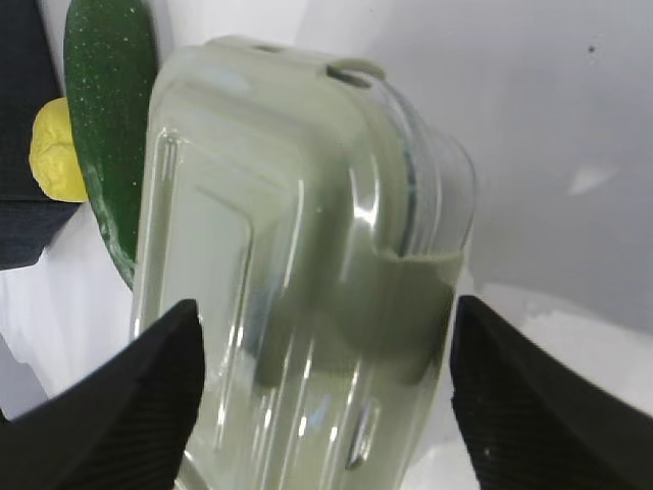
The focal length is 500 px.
Input: How does the arm need to move the fingertips, in the gripper frame, to reach the lunch box @ 285,255?
Output: 0.008 meters left; 0.024 meters up; 0.005 meters back
